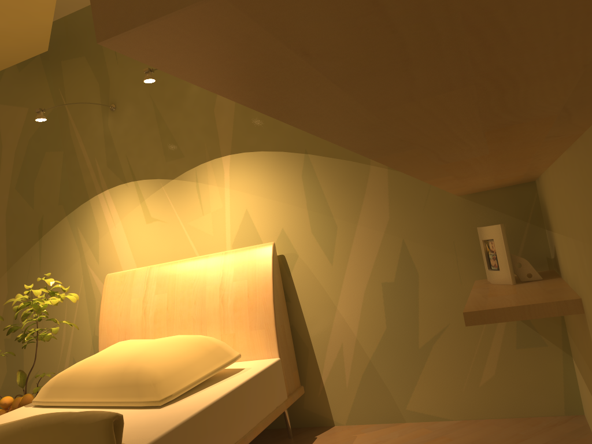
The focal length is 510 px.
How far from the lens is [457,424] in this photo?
7.01 feet

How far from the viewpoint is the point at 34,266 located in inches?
121

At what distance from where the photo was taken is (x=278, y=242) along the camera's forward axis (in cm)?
247

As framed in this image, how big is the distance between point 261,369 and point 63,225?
5.31 ft

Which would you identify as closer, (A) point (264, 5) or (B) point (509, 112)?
(A) point (264, 5)

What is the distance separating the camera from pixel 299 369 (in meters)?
2.44

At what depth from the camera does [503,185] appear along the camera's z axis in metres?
2.00

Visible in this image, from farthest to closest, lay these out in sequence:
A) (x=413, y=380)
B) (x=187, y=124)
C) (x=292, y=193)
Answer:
(x=187, y=124)
(x=292, y=193)
(x=413, y=380)

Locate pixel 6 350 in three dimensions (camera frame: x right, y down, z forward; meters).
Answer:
(-1.79, 0.79, 3.17)

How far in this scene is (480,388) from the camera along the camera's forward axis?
2.14 metres

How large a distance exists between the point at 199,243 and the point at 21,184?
4.24ft

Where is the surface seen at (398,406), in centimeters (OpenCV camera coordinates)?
(45, 82, 227)

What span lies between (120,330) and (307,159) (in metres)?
1.29

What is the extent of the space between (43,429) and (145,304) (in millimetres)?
1258

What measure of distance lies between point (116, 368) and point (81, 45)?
1900 millimetres

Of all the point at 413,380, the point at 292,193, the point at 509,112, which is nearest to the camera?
the point at 509,112

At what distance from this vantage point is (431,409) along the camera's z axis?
87.3 inches

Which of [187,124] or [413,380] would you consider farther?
[187,124]

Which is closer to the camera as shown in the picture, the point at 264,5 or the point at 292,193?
the point at 264,5

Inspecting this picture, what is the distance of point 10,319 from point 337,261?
2.14 m

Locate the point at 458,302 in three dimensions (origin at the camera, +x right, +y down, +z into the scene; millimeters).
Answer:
(686, 341, 2170)

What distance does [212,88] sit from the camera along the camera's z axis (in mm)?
315

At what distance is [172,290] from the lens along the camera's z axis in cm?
255
